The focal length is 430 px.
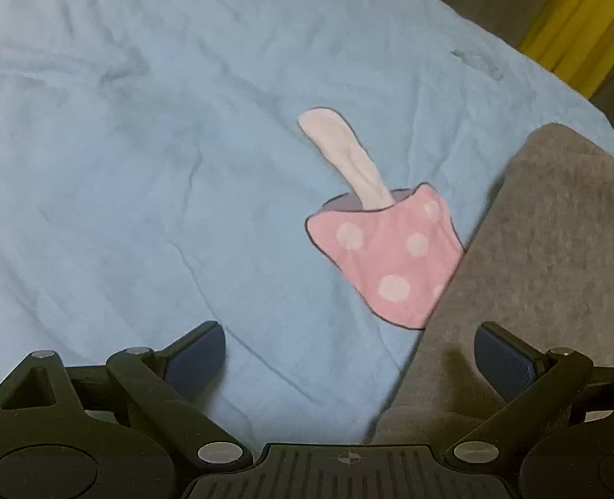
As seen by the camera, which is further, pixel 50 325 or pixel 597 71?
pixel 597 71

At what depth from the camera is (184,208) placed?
20.9 cm

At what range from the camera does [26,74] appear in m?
0.209

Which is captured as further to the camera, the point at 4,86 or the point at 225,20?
the point at 225,20

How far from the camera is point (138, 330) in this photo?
166mm

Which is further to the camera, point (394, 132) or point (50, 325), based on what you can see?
point (394, 132)

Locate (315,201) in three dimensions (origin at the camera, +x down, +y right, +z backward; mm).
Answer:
(-26, 4, -238)

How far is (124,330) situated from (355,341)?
106 millimetres

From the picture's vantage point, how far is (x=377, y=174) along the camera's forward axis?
0.875ft

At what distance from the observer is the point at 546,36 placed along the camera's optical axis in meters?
0.865

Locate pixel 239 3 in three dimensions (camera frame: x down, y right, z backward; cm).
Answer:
(-20.6, -6.1, -32.2)

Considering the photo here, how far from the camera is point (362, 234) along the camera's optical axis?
0.781 feet

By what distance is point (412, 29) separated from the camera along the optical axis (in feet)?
1.276

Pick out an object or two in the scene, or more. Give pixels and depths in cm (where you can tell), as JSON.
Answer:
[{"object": "light blue bedsheet", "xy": [114, 128], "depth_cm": 21.6}, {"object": "grey knit pants", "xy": [607, 255]}]

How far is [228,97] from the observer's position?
261 mm

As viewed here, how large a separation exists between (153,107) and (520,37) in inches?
41.69

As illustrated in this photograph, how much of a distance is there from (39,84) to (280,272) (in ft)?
0.598

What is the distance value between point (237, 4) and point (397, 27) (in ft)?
0.528
